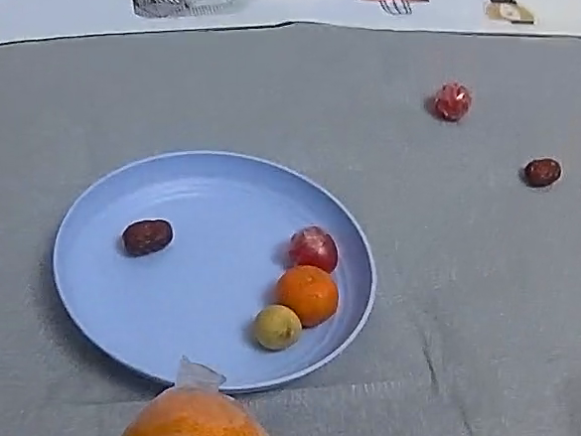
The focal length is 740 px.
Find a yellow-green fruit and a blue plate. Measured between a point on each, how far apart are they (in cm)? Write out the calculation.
Yellow-green fruit: at (276, 325), depth ≈ 42.3 cm
Blue plate: at (120, 328), depth ≈ 43.8 cm
Difference in the image plane ≈ 9.1 cm
Depth difference = 43.8 - 42.3 = 1.5 cm
Distance = √(difference in the image plane² + depth difference²) = √(9.1² + 1.5²) = 9.2 cm
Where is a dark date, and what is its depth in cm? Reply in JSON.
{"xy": [147, 235], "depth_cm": 46.8}
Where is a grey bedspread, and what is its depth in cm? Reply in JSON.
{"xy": [567, 328], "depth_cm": 45.2}
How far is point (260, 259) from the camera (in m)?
0.48
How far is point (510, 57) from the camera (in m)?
0.67
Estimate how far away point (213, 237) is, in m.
0.49
